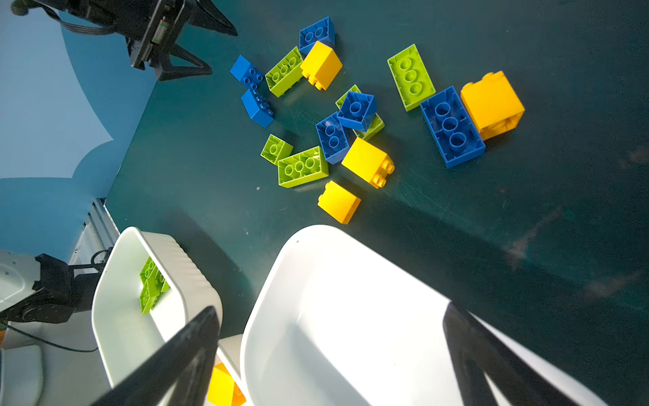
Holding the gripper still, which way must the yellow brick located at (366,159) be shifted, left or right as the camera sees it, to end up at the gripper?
left
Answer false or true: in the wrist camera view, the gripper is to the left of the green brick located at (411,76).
true
